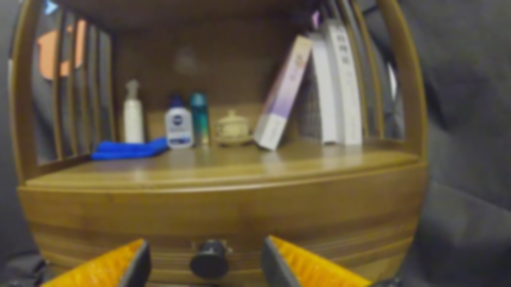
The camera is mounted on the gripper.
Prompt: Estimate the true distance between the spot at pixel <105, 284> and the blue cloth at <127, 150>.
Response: roughly 390 mm

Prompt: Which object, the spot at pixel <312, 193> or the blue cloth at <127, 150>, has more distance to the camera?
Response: the blue cloth at <127, 150>

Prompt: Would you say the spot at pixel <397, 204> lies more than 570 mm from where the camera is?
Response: nope

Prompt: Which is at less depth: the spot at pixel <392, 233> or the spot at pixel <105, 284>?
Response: the spot at pixel <105, 284>

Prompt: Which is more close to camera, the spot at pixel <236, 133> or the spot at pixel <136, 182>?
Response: the spot at pixel <136, 182>

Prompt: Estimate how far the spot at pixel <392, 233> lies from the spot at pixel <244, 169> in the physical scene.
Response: roughly 221 mm

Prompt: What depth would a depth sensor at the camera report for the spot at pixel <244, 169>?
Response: roughly 279 mm

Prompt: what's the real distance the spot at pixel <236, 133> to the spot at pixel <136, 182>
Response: roughly 285 mm

